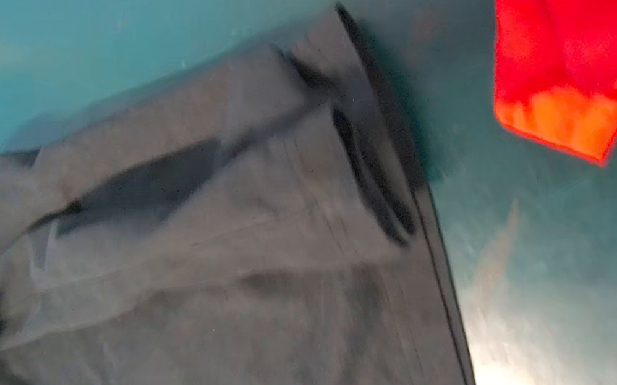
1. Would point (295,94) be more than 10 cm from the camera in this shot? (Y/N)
Y
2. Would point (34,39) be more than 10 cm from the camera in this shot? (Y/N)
Y
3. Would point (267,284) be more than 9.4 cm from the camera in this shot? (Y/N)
Y
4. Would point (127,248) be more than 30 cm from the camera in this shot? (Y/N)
N
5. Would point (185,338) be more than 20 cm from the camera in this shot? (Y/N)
Y
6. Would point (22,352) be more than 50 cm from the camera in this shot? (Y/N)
N
